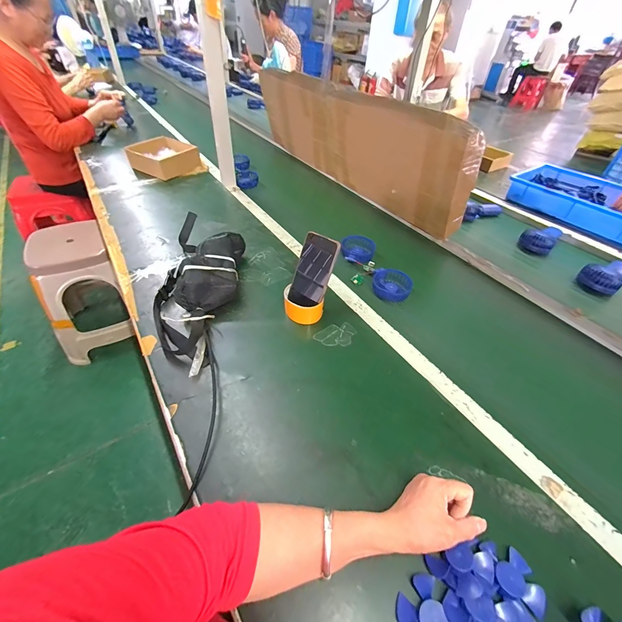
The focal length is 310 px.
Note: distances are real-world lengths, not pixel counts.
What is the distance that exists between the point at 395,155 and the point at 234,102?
5.310ft

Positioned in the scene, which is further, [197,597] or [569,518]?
[569,518]

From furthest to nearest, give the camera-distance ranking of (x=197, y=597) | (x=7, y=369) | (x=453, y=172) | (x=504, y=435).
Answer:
(x=7, y=369)
(x=453, y=172)
(x=504, y=435)
(x=197, y=597)

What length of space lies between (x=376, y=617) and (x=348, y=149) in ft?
3.478

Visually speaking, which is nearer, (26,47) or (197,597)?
(197,597)

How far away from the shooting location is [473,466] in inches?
17.62

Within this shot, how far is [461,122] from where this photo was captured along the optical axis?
67.3cm

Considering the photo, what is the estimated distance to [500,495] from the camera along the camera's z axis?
16.60 inches

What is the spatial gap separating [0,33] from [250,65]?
1624 mm

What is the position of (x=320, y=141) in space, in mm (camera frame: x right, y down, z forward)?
(35, -588, 1081)

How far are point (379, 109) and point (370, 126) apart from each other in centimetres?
5.0

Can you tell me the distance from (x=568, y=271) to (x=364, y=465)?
79.1cm

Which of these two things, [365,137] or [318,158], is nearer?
[365,137]

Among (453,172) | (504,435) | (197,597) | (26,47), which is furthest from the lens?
(26,47)

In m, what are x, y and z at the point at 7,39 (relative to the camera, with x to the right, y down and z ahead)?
(-1.003, -0.899, 1.028)

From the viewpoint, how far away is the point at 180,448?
45.6 centimetres

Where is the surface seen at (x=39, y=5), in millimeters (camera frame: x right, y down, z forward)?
(-928, -1043, 1062)

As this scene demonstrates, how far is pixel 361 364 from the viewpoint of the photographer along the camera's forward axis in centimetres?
56.9

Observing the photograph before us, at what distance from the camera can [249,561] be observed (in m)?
0.318

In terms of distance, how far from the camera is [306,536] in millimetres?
336

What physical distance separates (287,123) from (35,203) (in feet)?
3.931

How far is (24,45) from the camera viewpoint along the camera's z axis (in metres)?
1.078

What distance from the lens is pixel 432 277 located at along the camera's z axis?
91.5 centimetres
